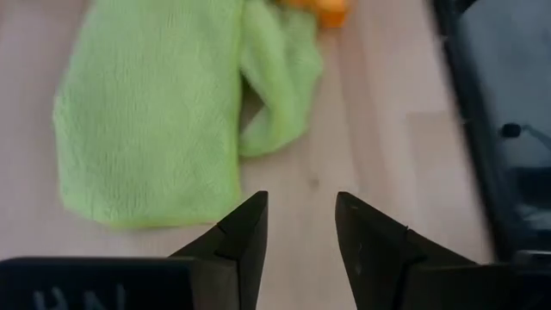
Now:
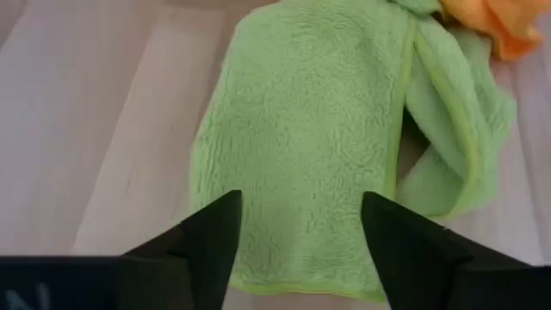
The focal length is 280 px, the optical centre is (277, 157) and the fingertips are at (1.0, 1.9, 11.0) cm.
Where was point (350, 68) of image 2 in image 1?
[193, 40]
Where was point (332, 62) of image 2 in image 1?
[178, 36]
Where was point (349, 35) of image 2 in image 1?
[189, 12]
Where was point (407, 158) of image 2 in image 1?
[250, 110]
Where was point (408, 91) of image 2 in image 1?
[241, 56]
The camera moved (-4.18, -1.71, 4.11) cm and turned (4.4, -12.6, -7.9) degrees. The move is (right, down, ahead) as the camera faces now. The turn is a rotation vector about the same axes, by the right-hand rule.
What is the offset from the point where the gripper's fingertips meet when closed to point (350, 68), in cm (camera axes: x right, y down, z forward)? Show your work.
In image 1: (193, 40)
Lens distortion: small
Corrected for the turn = (193, 40) rotated by (-4.4, 12.6, 7.9) degrees = (272, 62)
Disparity in x = 272 − 350 = -78 px
Pixels from centre = 272 − 277 = -5 px
Depth = (focal length × move right − pixels from centre × move ahead) / disparity = (280 × (-4.18) − (-5) × 4.11) / (-78) = (-1170.4 − (-20.55)) / (-78) = -1149.85 / (-78) = 14.7 cm
Right of the camera = (x − centre x) × depth / focal length = (350 − 277) × 14.7 / 280 = 3.8 cm
Down from the camera = (y − centre y) × depth / focal length = (68 − 157) × 14.7 / 280 = -4.7 cm
From the fingertips = (right, down, depth) − fingertips = (3.8, -4.7, 14.7) − (1.0, 1.9, 11.0) = (2.8, -6.6, 3.7) cm
Between the fingers? no
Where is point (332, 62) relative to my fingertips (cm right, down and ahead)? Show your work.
In image 1: (178, 36)
Lens distortion: small
Corrected for the turn = (178, 36) rotated by (-4.4, 12.6, 7.9) degrees = (260, 58)
Disparity in x = 260 − 332 = -72 px
Pixels from centre = 260 − 277 = -17 px
Depth = (focal length × move right − pixels from centre × move ahead) / disparity = (280 × (-4.18) − (-17) × 4.11) / (-72) = (-1170.4 − (-69.87)) / (-72) = -1100.53 / (-72) = 15.3 cm
Right of the camera = (x − centre x) × depth / focal length = (332 − 277) × 15.3 / 280 = 3.0 cm
Down from the camera = (y − centre y) × depth / focal length = (62 − 157) × 15.3 / 280 = -5.2 cm
From the fingertips = (right, down, depth) − fingertips = (3.0, -5.2, 15.3) − (1.0, 1.9, 11.0) = (2.0, -7.1, 4.3) cm
Between the fingers? no
